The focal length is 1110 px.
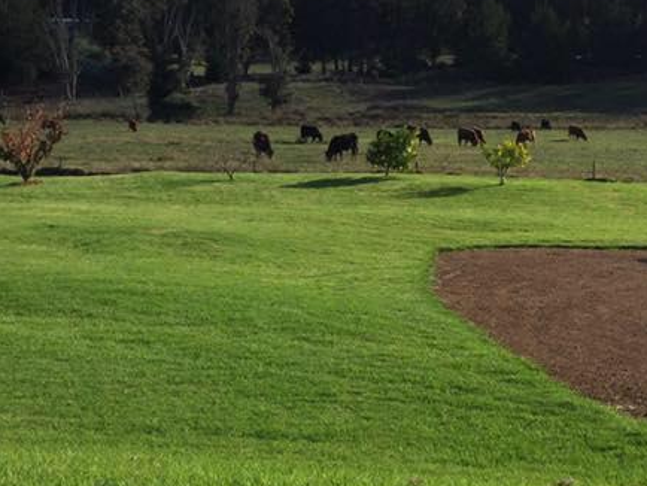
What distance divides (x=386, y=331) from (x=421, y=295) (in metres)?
3.21

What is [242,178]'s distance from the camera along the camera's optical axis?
3806cm

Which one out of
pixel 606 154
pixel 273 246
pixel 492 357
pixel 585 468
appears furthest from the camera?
pixel 606 154

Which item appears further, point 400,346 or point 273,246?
point 273,246

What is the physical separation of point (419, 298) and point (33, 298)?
5.92m

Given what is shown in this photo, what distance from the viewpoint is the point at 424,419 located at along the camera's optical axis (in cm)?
1079

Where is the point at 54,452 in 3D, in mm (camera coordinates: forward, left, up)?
(8974, 2199, -1714)

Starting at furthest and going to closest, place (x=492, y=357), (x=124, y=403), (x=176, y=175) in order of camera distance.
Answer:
(x=176, y=175), (x=492, y=357), (x=124, y=403)

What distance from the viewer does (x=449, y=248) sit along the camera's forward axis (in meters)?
23.4

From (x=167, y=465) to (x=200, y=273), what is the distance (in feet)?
36.3

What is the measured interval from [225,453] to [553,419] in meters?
3.35

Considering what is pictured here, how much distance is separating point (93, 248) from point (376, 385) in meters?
12.0

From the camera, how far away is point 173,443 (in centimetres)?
991

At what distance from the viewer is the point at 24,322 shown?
1501cm

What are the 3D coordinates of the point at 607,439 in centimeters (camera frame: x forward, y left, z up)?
(1025, -254, -176)

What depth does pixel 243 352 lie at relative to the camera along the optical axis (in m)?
13.3

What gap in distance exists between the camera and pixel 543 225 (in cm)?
2698

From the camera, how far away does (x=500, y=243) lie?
2398 cm

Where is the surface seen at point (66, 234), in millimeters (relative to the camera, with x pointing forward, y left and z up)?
(24281, 5697, 178)

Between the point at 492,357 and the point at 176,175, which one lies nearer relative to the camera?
the point at 492,357

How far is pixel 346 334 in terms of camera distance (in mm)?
14423

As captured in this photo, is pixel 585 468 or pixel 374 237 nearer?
pixel 585 468

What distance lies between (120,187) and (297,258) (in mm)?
15443
